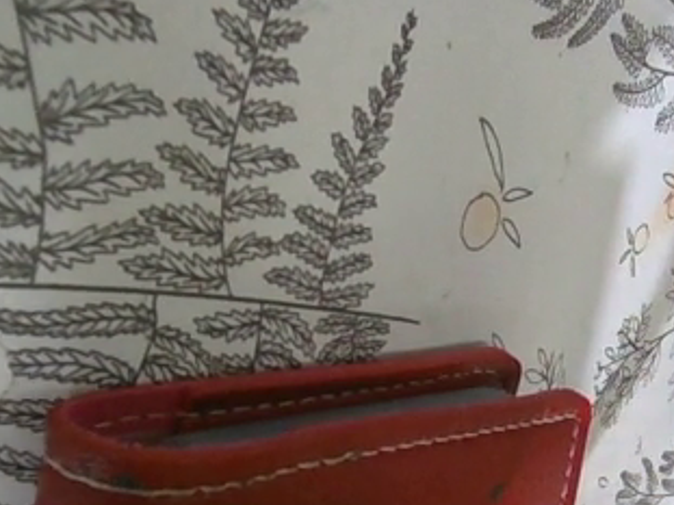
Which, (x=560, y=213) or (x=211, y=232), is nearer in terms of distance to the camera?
(x=211, y=232)

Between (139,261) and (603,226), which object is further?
(603,226)

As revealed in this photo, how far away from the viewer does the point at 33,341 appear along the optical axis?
0.07m

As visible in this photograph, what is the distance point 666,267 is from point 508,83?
0.237 feet

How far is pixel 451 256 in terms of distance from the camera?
11.0 centimetres

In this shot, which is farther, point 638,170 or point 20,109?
point 638,170

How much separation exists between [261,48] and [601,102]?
6.7 centimetres

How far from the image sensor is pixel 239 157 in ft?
0.27

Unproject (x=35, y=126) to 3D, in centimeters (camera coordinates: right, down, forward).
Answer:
(-2.3, -0.9, 6.6)

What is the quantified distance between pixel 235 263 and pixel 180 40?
2.2 centimetres

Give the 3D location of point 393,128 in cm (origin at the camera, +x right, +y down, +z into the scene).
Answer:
(0.6, -1.4, 9.6)

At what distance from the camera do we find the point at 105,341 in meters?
0.07

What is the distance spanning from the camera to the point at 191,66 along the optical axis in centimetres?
7.5

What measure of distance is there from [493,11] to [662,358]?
0.10 meters

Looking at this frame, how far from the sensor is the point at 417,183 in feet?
0.33

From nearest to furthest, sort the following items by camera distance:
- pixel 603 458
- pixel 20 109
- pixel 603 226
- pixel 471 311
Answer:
pixel 20 109, pixel 471 311, pixel 603 226, pixel 603 458

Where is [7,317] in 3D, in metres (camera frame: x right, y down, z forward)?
(-0.026, 0.005, 0.068)

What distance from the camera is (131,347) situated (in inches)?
3.03

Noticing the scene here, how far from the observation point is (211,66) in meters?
0.08

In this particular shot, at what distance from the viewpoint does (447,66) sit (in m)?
0.10

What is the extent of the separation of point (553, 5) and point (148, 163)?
64 mm

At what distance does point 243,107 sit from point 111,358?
26 mm

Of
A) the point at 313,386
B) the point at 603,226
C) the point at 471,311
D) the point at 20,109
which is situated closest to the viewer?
the point at 20,109
